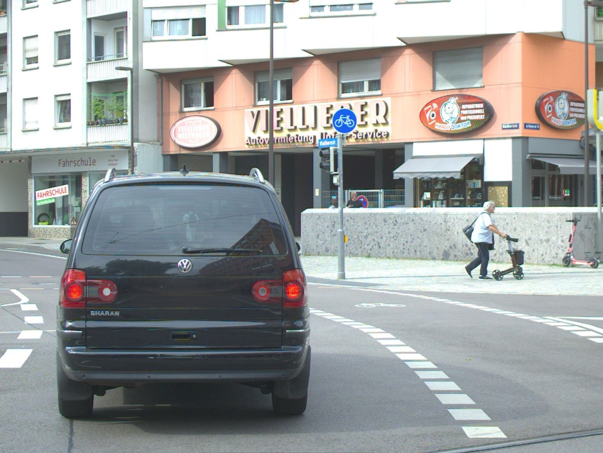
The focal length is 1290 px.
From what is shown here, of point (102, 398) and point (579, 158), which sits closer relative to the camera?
point (102, 398)

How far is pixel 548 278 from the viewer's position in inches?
1131

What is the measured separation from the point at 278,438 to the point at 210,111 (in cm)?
4505

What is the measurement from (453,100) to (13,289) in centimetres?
2270

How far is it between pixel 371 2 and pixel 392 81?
2.85 m

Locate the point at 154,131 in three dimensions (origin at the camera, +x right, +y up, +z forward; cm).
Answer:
(-619, 395, 5414)

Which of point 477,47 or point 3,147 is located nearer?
point 477,47

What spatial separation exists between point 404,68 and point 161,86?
13.0m

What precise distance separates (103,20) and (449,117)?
1897 centimetres

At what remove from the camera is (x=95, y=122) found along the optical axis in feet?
185

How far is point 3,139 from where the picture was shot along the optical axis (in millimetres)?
61578

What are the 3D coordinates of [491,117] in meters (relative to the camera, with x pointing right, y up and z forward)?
(6.30, 3.59, 42.87)

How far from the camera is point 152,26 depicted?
54.1 meters

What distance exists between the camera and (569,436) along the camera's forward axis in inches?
344

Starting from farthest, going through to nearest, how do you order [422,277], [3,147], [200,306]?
[3,147] → [422,277] → [200,306]

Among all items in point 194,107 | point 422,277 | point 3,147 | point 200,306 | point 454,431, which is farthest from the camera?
point 3,147

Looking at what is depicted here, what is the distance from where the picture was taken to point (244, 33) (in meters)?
49.0

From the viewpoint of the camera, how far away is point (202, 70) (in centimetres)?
5332

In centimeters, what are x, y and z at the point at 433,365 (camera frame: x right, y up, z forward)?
(124, -129, 1215)

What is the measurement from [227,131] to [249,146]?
1246 mm

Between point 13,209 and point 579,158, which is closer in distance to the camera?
point 579,158

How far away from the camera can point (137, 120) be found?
5412 centimetres

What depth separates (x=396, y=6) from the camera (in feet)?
149
